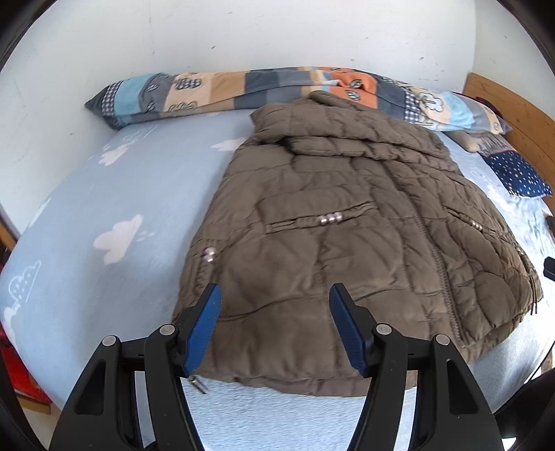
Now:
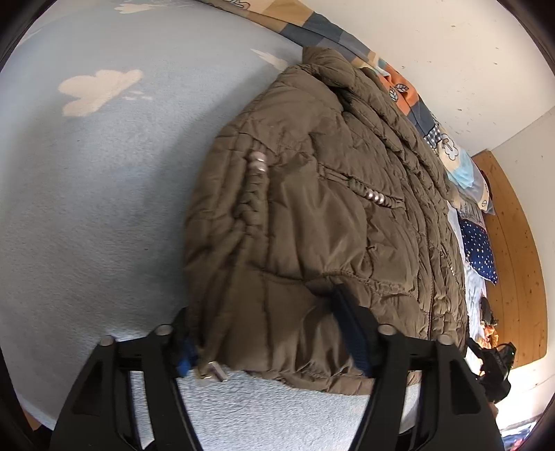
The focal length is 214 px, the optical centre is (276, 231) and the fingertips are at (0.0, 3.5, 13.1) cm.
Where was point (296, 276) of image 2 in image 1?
[244, 315]
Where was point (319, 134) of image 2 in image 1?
[261, 201]
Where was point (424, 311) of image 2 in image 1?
[427, 292]
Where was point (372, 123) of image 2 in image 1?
[321, 150]
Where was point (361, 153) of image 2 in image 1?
[308, 189]
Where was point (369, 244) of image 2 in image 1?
[322, 264]
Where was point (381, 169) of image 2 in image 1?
[334, 189]
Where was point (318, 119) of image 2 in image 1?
[260, 188]
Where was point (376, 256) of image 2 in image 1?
[330, 271]
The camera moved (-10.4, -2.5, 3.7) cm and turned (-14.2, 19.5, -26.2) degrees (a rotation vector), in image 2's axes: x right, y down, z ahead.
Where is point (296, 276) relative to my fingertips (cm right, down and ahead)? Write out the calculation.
Match in image 1: (244, 315)
Lens distortion: small
With the camera's turn undone = (244, 315) rotated by (14.2, -19.5, 26.2) degrees = (142, 225)
Shift in x = 142 - 296 = -154 px
Pixels from centre = 142 - 276 = -134 px
Depth = (focal length * move right - pixels from centre * move ahead) / shift = (214 * (-10.4) - (-134) * 3.7) / (-154) = (-2225.6 - (-495.8)) / (-154) = -1729.8 / (-154) = 11.2 cm
Right of the camera = (x - centre x) * depth / focal length = (296 - 276) * 11.2 / 214 = 1.0 cm
Down from the camera = (y - centre y) * depth / focal length = (276 - 231) * 11.2 / 214 = 2.4 cm
From the fingertips = (right, down, depth) - fingertips = (1.0, 2.4, 11.2) - (0.0, 3.5, 13.1) = (1.0, -1.1, -1.9) cm
Would the fingertips close on that exact spot? maybe
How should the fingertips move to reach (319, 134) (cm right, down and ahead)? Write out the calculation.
Match in image 1: (261, 201)
Lens distortion: small
With the camera's turn undone = (261, 201) rotated by (14.2, -19.5, 26.2) degrees = (212, 118)
Shift in x = 212 - 319 = -107 px
Pixels from centre = 212 - 276 = -64 px
Depth = (focal length * move right - pixels from centre * move ahead) / shift = (214 * (-10.4) - (-64) * 3.7) / (-107) = (-2225.6 - (-236.8)) / (-107) = -1988.8 / (-107) = 18.6 cm
Right of the camera: about 4.2 cm
Down from the camera: about -9.3 cm
From the fingertips = (right, down, depth) - fingertips = (4.2, -9.3, 18.6) - (0.0, 3.5, 13.1) = (4.2, -12.8, 5.5) cm
Would the fingertips close on that exact spot? no
